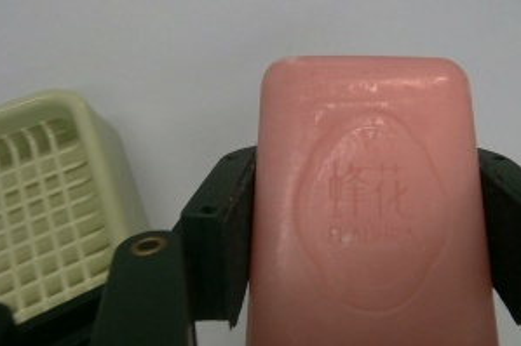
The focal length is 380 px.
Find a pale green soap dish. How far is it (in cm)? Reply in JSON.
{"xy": [47, 209], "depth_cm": 17.3}
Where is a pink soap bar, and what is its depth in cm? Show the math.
Location: (370, 291)
Opposite edges: (255, 209), (481, 209)
Span in the image = 481 - 255 = 226 px
True span: about 4.8 cm
Distance = focal length * true span / span in the image = 380 * 4.8 / 226 = 8.1 cm
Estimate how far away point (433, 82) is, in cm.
8.4
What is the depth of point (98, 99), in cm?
21.7
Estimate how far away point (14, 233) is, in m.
0.17
